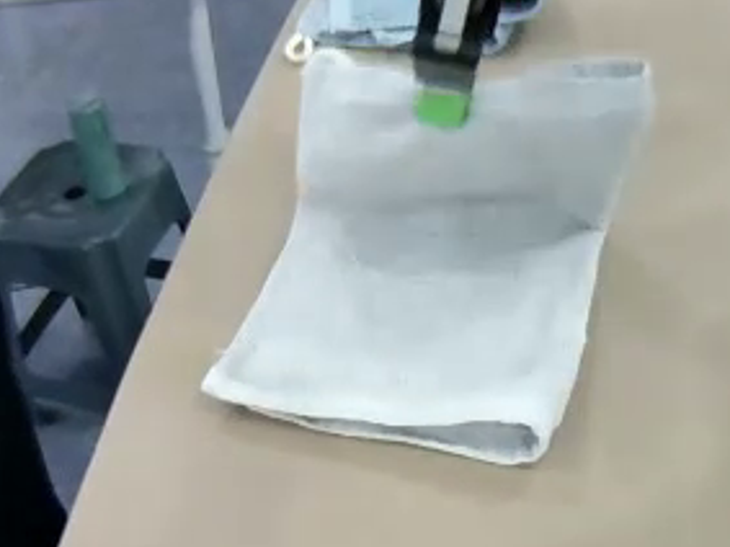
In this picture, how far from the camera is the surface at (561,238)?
556 mm
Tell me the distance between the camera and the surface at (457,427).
470 mm
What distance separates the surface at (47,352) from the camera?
1742 mm
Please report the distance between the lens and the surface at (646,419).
467 mm
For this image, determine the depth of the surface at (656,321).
520 mm
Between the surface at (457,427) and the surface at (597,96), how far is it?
187 mm
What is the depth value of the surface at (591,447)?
456 mm
